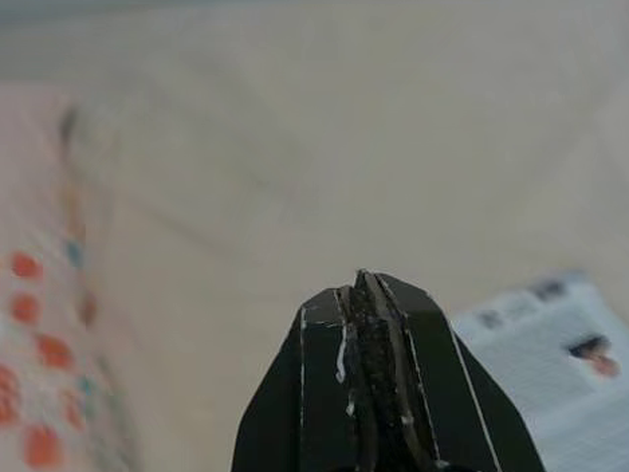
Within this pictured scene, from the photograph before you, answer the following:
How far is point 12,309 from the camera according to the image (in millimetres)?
361

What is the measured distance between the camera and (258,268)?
510mm

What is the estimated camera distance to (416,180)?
56.0cm

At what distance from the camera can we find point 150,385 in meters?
0.44

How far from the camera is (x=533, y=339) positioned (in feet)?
1.40

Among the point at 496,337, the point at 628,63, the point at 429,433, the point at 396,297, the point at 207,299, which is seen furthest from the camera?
the point at 628,63

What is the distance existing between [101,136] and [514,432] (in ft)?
2.22

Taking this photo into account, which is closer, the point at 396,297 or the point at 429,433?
the point at 429,433

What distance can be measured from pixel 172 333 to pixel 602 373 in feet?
1.14

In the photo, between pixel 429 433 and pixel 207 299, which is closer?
pixel 429 433

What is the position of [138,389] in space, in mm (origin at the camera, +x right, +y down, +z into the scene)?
(-146, 127, 441)

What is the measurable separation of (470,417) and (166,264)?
48.6 centimetres

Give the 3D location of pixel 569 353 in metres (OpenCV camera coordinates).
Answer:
(0.196, 0.091, 0.416)

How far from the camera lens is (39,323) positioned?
0.37m

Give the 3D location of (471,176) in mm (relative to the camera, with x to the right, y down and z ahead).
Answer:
(159, -60, 554)

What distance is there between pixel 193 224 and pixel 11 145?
181 mm

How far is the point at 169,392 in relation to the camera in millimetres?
438

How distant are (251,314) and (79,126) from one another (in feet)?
1.24

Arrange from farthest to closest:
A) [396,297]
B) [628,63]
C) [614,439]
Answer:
[628,63], [614,439], [396,297]

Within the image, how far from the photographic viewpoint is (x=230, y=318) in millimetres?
479

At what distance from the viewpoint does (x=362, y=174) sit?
22.51 inches

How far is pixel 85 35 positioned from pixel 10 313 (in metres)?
0.61

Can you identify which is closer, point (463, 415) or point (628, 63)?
point (463, 415)
